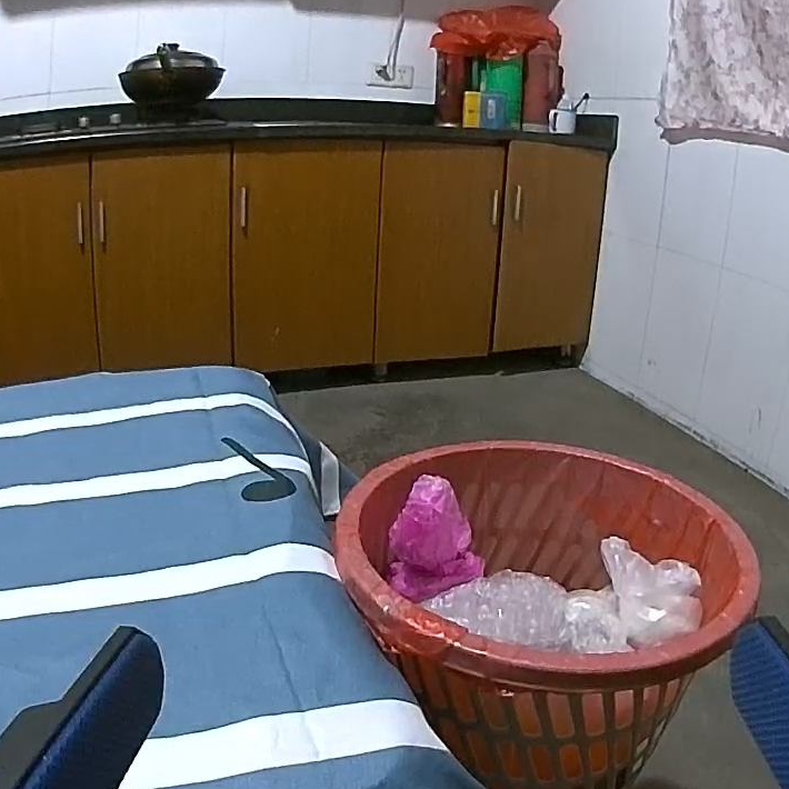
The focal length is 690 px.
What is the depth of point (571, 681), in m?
0.319
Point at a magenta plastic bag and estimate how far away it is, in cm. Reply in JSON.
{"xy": [428, 535], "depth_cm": 44.2}
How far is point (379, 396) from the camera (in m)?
2.007
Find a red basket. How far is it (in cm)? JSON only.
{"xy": [558, 730], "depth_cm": 35.5}
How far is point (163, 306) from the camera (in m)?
1.703
